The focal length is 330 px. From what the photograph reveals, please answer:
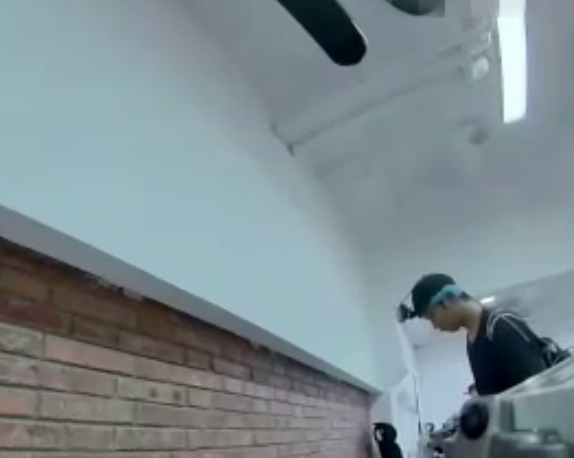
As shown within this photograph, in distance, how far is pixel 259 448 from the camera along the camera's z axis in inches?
40.90

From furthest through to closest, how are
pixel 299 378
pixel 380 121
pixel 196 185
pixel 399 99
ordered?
pixel 380 121 > pixel 399 99 > pixel 299 378 > pixel 196 185

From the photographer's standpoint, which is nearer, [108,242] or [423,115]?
[108,242]

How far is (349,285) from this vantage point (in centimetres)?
270.7

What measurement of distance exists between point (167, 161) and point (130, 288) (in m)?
0.402

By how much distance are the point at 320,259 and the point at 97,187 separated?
1.619 meters

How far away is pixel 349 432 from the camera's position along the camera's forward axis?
82.91 inches

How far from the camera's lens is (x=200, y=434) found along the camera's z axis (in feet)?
2.592

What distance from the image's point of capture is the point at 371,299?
3476 millimetres

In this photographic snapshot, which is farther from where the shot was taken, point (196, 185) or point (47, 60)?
point (196, 185)

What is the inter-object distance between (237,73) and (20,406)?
6.940ft

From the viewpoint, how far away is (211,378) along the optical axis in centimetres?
93.6

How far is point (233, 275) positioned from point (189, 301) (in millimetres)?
222

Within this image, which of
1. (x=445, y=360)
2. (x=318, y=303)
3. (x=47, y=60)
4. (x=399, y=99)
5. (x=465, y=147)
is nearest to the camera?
(x=47, y=60)

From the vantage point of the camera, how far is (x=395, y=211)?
387.8 centimetres

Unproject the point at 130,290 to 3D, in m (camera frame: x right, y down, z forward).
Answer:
(-0.395, 0.143, 0.776)

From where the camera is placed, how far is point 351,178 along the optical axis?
10.907 feet

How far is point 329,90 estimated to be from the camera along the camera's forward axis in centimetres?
254.6

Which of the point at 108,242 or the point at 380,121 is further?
the point at 380,121

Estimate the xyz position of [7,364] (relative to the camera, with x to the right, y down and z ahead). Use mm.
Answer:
(-485, 213, 410)

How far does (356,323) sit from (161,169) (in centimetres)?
204.7

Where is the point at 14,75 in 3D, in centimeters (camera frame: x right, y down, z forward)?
(-51.4, -36.5, 54.8)

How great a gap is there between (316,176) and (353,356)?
61.08 inches
